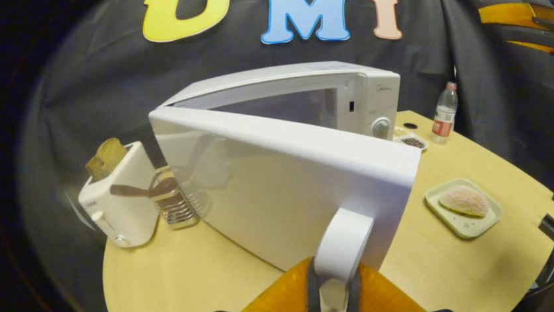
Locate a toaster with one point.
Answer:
(116, 200)

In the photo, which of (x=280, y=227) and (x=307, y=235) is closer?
(x=307, y=235)

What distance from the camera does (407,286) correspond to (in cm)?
21.4

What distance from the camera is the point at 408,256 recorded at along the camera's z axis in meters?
0.260

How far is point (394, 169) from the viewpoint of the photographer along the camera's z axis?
0.294 ft

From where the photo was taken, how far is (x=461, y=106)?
2.321 ft

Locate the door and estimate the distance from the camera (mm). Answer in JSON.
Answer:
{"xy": [281, 187], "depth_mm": 147}

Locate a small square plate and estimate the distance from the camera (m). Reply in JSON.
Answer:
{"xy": [449, 214], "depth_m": 0.304}

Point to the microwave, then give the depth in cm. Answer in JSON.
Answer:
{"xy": [367, 95], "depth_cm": 34.0}

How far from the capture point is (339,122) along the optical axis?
0.395 metres

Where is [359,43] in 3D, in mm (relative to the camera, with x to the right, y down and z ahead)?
(295, -534, 706)

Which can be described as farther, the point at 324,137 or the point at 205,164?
the point at 205,164

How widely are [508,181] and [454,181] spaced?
9.03 inches

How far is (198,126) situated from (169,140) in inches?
3.90

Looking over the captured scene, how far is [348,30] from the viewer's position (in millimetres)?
671

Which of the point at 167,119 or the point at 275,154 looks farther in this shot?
the point at 167,119

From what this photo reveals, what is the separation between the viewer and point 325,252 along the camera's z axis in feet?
0.331

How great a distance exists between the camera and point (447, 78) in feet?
2.462

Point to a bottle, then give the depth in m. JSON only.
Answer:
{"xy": [443, 116], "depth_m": 0.481}

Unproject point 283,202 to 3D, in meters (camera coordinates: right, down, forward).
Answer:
(0.004, 0.040, 0.157)

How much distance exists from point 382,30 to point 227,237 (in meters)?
1.013

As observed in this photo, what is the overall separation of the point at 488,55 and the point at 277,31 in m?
0.946
